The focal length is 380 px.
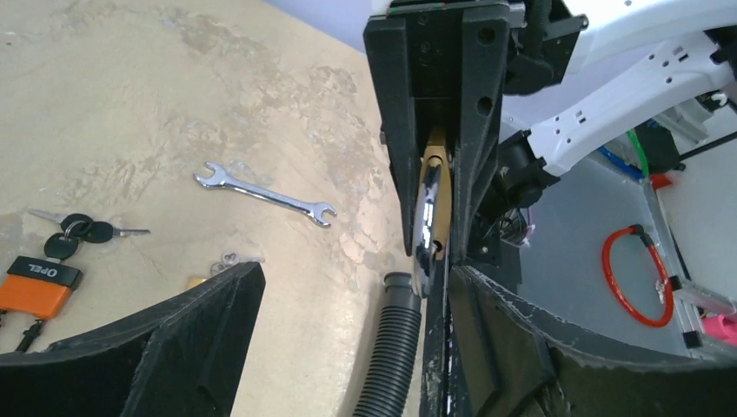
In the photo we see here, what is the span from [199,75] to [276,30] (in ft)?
0.591

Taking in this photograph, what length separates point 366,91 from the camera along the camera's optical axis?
64.8 centimetres

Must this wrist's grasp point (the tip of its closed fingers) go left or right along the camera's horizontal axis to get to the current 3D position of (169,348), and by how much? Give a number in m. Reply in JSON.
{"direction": "left", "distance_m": 0.037}

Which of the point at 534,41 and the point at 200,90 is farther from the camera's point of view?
the point at 200,90

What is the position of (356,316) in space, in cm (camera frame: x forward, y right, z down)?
(43.8, -2.0, 12.4)

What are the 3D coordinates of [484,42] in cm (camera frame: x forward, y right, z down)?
(18.0, 5.4, -8.1)

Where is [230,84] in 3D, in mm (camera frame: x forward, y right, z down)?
(523, -200, -176)

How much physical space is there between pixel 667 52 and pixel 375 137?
37.6 cm

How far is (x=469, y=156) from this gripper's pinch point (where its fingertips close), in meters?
0.094

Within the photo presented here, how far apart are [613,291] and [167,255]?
70.7cm

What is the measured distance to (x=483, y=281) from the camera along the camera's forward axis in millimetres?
116

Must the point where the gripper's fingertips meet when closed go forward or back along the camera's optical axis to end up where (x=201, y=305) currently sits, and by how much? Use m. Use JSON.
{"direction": "back", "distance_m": 0.053}

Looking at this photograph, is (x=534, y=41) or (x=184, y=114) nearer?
(x=534, y=41)

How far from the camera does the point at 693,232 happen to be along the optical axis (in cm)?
236.1

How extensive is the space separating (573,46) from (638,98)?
181 millimetres

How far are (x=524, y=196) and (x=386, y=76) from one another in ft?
1.235

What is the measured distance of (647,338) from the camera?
64.4 centimetres

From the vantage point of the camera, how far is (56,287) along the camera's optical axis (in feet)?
1.016

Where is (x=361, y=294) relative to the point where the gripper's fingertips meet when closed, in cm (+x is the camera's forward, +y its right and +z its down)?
(30.7, -0.8, 7.7)

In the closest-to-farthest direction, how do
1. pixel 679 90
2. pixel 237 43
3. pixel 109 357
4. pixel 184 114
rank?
1. pixel 109 357
2. pixel 679 90
3. pixel 184 114
4. pixel 237 43

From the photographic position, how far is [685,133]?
48.68 inches

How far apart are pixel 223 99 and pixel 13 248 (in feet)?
0.921

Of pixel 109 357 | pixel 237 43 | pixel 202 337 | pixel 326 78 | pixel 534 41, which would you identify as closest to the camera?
pixel 109 357

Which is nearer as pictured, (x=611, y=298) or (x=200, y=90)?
(x=200, y=90)

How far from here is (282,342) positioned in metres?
0.388

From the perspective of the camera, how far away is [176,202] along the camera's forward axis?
16.11 inches

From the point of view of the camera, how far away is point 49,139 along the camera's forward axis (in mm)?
383
